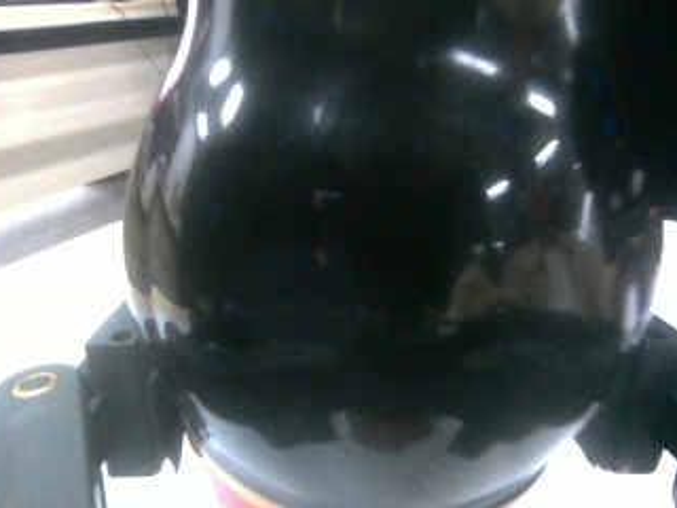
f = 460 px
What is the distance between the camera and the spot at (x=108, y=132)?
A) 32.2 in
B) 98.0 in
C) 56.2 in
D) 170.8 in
C

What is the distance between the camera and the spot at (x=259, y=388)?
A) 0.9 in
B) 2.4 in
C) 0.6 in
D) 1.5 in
B

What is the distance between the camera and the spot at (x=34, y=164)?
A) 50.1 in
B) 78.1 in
A

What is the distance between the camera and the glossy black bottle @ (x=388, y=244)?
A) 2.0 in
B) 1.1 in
A

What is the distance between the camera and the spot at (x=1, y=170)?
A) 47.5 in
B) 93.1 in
A

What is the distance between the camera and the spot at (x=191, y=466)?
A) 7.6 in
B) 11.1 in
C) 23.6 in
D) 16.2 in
A

